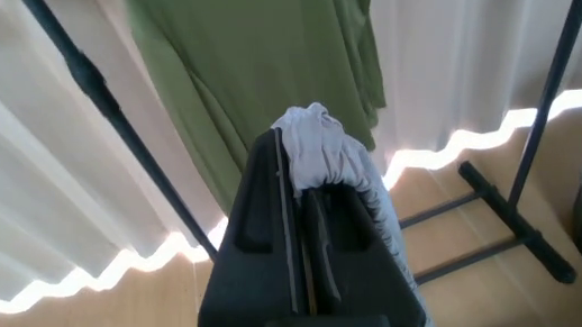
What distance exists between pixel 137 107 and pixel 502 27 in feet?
3.04

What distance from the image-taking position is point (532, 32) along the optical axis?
1.00 meters

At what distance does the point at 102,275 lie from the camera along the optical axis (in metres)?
1.23

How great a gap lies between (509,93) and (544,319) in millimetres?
618

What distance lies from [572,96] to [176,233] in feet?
4.38

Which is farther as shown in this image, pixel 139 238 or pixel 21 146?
pixel 139 238

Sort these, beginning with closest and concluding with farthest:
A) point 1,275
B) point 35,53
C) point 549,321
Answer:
1. point 35,53
2. point 549,321
3. point 1,275

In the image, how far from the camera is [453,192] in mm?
1156

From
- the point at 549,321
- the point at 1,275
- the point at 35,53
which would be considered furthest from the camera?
the point at 1,275

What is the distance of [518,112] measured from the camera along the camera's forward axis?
122.2 centimetres

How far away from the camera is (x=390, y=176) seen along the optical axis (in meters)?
1.23

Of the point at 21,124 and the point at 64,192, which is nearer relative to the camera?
the point at 21,124

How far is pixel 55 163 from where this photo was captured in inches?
33.61

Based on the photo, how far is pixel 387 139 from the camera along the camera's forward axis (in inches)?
45.24

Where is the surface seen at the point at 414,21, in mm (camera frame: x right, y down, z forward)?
(286, -332, 888)

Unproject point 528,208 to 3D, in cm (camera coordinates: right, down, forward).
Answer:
(64.6, 12.3, 106.5)

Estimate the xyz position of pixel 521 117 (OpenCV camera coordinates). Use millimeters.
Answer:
(729, -147, 1231)

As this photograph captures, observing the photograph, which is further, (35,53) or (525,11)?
(525,11)

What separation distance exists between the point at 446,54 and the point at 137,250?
42.45 inches

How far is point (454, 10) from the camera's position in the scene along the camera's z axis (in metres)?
0.89

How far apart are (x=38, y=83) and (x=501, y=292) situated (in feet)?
3.83

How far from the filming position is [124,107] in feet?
2.74

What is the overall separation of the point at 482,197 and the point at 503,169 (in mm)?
128
